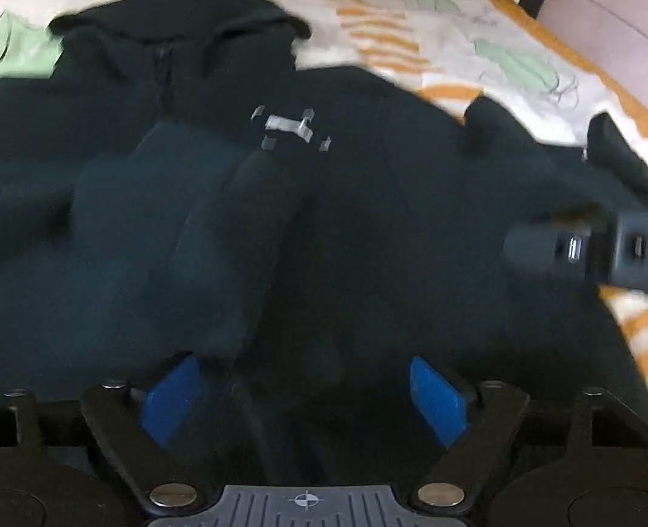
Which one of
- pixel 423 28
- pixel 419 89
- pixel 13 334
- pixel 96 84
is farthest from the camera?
pixel 423 28

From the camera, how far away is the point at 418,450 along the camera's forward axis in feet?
0.523

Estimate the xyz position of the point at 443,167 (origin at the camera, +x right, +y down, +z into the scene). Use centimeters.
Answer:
(8.1, -6.5, 29.3)

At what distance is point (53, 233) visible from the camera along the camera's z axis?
17.3 centimetres

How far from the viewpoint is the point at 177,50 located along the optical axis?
0.985ft

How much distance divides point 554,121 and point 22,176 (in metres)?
0.482

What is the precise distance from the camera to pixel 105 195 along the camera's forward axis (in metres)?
0.179

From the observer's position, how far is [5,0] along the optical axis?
340 mm

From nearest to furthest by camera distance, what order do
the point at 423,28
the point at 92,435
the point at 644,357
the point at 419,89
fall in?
1. the point at 92,435
2. the point at 644,357
3. the point at 419,89
4. the point at 423,28

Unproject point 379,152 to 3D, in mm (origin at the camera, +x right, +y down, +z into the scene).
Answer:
(37, -74, 296)

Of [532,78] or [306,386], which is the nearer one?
[306,386]

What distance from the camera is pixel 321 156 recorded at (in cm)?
28.1

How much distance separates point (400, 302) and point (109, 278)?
0.127m

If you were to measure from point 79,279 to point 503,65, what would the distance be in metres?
0.567

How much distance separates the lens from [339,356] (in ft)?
0.582

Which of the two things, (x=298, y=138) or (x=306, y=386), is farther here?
(x=298, y=138)

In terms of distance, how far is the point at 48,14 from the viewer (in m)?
0.356

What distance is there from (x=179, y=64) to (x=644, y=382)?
1.222ft

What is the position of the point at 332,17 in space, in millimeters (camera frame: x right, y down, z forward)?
(12, -291, 481)

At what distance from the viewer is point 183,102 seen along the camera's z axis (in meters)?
0.279

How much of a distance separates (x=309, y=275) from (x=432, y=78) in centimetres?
29.5

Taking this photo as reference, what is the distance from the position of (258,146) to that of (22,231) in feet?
0.494

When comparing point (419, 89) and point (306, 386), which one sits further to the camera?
point (419, 89)
